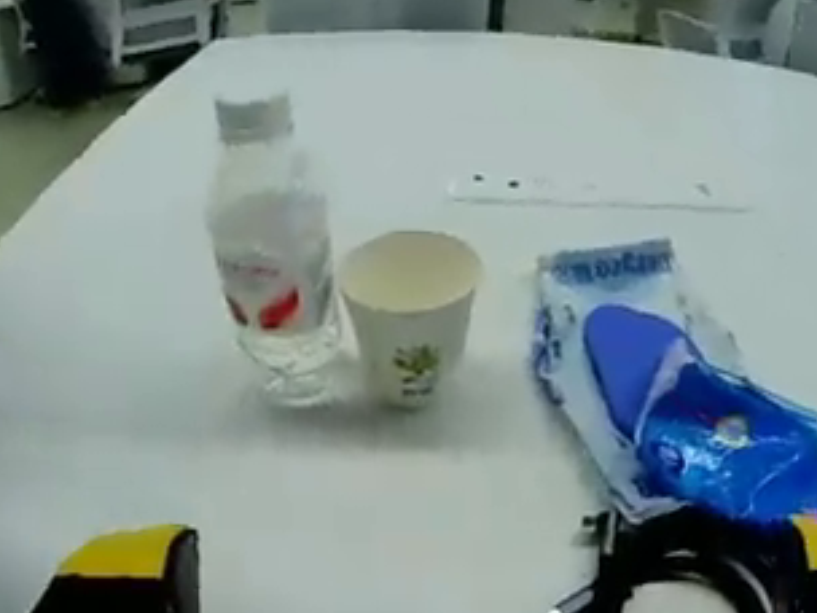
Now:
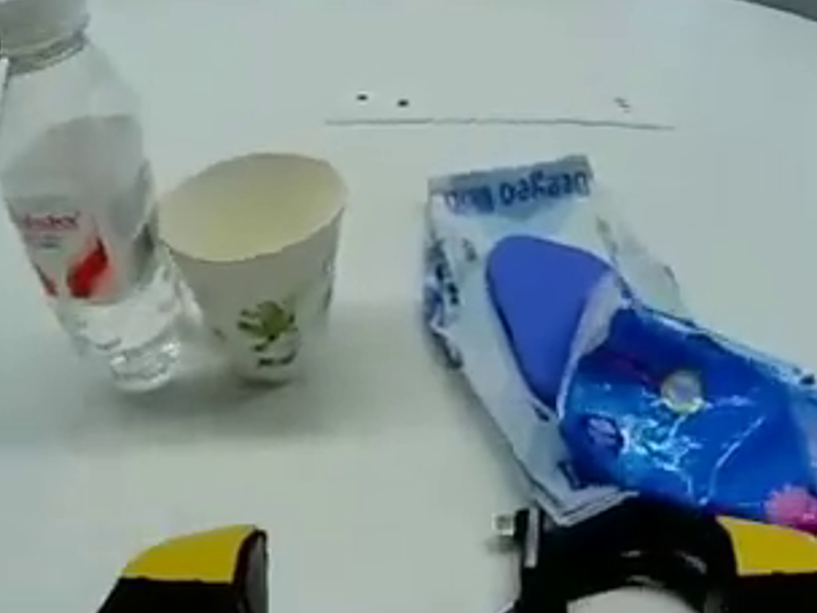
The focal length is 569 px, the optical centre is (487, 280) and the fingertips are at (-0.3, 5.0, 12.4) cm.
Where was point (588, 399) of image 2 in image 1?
[658, 432]
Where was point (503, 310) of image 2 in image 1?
[596, 362]
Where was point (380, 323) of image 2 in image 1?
[497, 368]
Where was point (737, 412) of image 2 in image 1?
[777, 449]
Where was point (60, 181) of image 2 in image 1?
[258, 238]
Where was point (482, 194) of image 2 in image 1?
[582, 269]
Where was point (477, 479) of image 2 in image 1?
[568, 488]
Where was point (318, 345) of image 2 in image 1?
[450, 381]
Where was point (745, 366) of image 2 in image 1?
[786, 415]
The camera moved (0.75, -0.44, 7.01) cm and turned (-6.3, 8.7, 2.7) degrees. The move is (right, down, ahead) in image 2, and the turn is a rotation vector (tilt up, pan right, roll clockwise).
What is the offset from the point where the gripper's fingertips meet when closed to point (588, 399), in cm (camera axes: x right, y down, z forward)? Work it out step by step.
Match in image 1: (658, 432)
Lens distortion: too large to triangulate
Depth by eye ~ 21.1 cm
Right of the camera = (x - centre x) * depth / focal length = (588 - 487) * 21.1 / 569 = 3.7 cm
Down from the camera = (y - centre y) * depth / focal length = (399 - 280) * 21.1 / 569 = 4.4 cm
From the fingertips = (right, down, depth) - fingertips = (3.7, 4.4, 21.1) - (-0.3, 5.0, 12.4) = (4.0, -0.6, 8.7) cm
Between the fingers? no
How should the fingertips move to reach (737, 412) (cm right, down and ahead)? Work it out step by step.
Match in image 1: (777, 449)
Lens distortion: too large to triangulate
Depth by eye ~ 21.8 cm
Right of the camera ~ 10.5 cm
Down from the camera ~ 5.5 cm
From the fingertips = (right, down, depth) - fingertips = (10.5, 5.5, 21.8) - (-0.3, 5.0, 12.4) = (10.8, 0.5, 9.4) cm
Between the fingers? no
